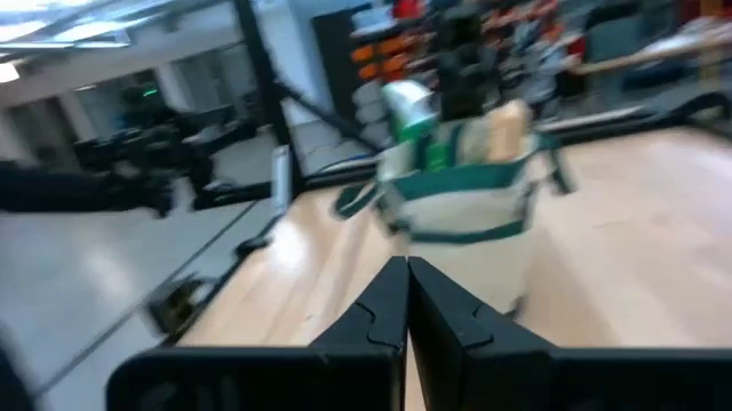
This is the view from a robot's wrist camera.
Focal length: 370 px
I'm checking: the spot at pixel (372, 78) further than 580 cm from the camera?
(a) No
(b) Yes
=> a
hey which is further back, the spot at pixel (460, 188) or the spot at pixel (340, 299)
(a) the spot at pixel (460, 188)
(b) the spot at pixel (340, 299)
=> b
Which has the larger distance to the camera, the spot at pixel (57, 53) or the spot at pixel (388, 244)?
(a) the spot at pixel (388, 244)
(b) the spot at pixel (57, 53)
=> b
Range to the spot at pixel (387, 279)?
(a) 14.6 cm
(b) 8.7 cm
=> b
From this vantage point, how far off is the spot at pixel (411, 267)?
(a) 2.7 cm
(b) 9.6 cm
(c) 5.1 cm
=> b
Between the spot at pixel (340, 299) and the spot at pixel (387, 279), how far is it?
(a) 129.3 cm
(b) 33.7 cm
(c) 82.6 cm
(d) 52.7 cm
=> b
